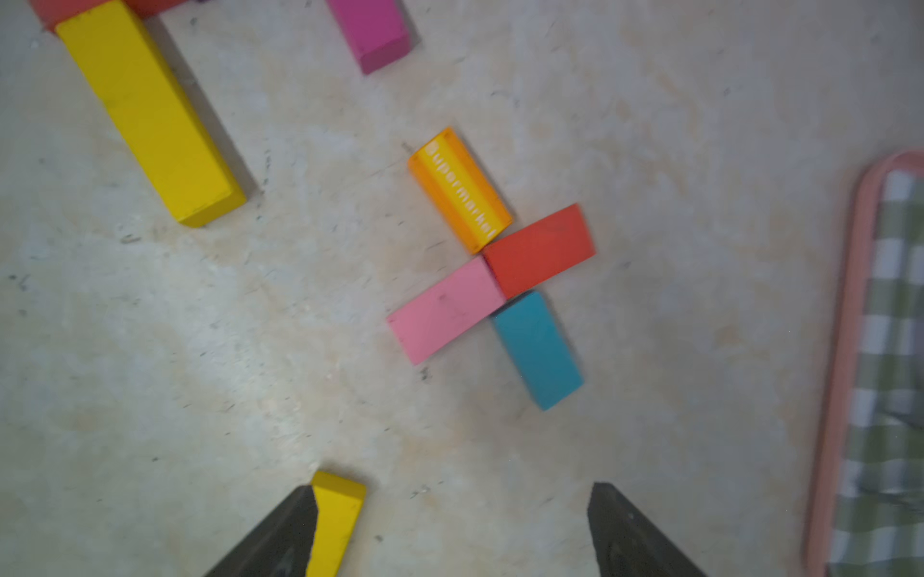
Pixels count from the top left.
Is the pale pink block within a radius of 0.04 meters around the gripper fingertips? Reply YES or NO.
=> NO
